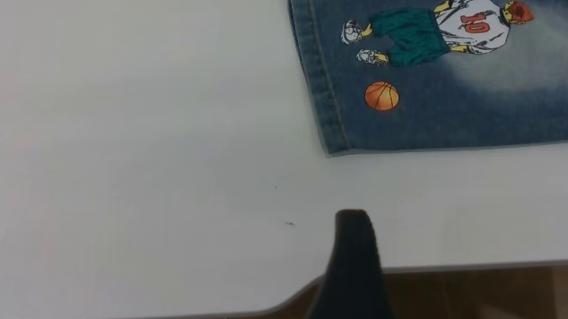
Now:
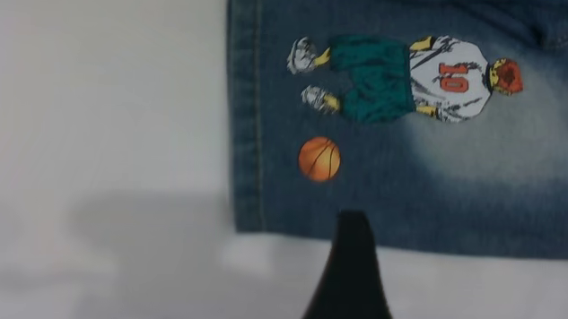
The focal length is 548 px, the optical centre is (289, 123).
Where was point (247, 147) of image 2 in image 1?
[323, 94]
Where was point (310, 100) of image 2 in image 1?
[365, 58]
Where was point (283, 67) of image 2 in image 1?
[338, 41]
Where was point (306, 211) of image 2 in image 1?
[380, 132]
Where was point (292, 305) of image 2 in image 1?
[385, 202]
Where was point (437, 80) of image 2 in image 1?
[462, 27]
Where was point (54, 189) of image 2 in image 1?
[192, 148]
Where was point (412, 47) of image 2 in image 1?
[435, 10]
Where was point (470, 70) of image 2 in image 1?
[487, 16]
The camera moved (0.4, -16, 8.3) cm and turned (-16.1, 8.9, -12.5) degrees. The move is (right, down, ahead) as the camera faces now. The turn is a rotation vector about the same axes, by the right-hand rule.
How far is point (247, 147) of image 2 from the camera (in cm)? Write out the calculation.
Match in image 1: (323, 94)
Lens distortion: small
With the camera's turn undone = (323, 94) rotated by (16.1, -8.9, 12.5) degrees = (261, -67)
Parallax in y = -67 - 147 = -214 px
Pixels from centre = -67 - 123 = -190 px
Depth = (focal length * move down - pixels from centre * move ahead) / parallax = (548 * (-16) - (-190) * 8.3) / (-214) = (-8768 - (-1577)) / (-214) = -7191 / (-214) = 33.6 cm
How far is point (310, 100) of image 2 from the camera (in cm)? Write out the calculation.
Match in image 1: (365, 58)
Lens distortion: small
With the camera's turn undone = (365, 58) rotated by (16.1, -8.9, 12.5) degrees = (312, -95)
Parallax in y = -95 - 100 = -195 px
Pixels from centre = -95 - 123 = -218 px
Depth = (focal length * move down - pixels from centre * move ahead) / parallax = (548 * (-16) - (-218) * 8.3) / (-195) = (-8768 - (-1809.4)) / (-195) = -6958.6 / (-195) = 35.7 cm
